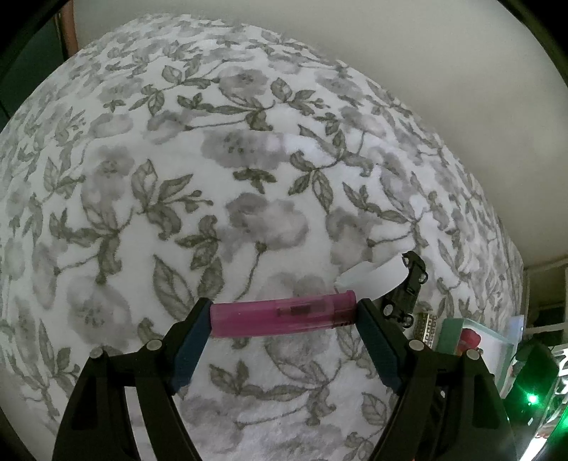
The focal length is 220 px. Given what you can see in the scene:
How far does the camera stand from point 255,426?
0.423ft

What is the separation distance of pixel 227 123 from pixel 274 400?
9.84 inches

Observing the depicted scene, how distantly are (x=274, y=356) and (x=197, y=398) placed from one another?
0.07 m

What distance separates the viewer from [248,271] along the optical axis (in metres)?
0.16

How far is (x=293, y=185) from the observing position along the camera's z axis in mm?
185

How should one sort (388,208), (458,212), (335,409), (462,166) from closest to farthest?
(335,409) → (388,208) → (458,212) → (462,166)

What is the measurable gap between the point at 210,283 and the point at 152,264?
47mm

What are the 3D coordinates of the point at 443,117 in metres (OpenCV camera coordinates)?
(0.303, -0.239, 0.276)

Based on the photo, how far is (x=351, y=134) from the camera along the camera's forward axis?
219 millimetres

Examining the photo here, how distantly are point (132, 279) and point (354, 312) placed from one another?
0.507 ft

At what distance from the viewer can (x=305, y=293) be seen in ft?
0.54

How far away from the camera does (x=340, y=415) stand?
0.480 feet

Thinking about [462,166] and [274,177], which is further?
[462,166]

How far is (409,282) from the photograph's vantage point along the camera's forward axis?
16.3 centimetres

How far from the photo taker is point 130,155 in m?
0.15

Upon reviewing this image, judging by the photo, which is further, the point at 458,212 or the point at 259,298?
the point at 458,212

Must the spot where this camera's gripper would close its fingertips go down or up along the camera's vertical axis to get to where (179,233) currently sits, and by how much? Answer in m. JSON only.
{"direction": "up", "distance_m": 0.042}

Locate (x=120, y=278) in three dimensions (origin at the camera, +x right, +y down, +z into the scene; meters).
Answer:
(-0.125, 0.026, 0.132)

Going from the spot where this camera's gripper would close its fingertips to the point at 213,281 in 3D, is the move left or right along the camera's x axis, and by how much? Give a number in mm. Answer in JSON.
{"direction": "left", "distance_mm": 50}

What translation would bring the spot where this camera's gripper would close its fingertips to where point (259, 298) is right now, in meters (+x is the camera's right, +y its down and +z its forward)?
(-0.017, 0.006, 0.026)

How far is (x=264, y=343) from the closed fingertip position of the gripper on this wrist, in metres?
0.04

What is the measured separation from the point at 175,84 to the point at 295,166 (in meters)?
0.18

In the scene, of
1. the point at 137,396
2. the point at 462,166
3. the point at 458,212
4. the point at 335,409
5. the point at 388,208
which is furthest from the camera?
the point at 462,166

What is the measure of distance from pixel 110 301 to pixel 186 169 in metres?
0.12

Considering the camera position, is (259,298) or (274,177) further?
(274,177)

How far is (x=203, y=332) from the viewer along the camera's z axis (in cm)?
9.2

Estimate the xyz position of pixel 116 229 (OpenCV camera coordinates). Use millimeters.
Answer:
(-134, -12, 139)
